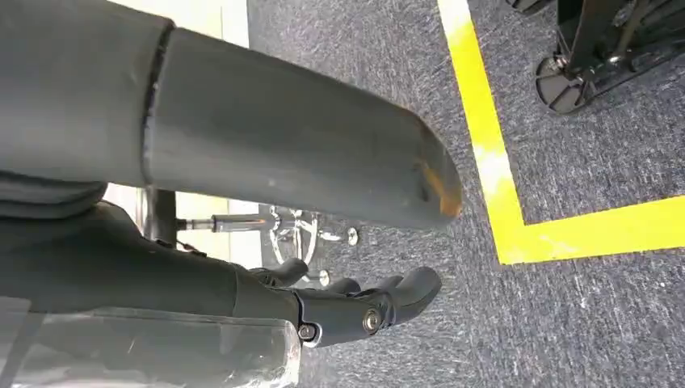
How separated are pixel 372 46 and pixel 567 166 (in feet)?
1.86

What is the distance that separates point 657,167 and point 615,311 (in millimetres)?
194

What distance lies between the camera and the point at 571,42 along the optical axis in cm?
40.8

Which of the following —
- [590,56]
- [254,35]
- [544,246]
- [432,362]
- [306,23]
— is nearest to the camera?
[590,56]

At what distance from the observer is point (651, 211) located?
0.43 metres

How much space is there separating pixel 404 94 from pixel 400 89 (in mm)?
19

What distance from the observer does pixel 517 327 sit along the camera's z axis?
56.6cm

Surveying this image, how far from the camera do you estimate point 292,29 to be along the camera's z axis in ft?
4.12

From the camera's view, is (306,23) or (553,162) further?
(306,23)

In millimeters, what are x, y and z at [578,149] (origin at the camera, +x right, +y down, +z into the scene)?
(342, -68, 502)

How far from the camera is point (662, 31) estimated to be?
40.5 cm

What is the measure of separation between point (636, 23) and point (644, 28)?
5.8 cm

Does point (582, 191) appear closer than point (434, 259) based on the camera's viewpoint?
Yes

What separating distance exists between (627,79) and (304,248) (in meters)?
0.86

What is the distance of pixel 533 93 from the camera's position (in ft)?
1.82

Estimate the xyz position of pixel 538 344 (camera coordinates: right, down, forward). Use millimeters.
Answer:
(304, 231, 539)

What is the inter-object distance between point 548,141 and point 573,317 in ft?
0.86

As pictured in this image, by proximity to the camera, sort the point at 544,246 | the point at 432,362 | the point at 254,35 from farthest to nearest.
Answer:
the point at 254,35
the point at 432,362
the point at 544,246

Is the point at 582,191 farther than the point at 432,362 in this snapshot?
No

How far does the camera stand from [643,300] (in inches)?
17.25

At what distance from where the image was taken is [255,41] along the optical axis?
5.091 ft

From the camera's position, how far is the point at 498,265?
1.961 feet

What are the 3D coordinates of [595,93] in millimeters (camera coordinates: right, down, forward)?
(344, -141, 472)
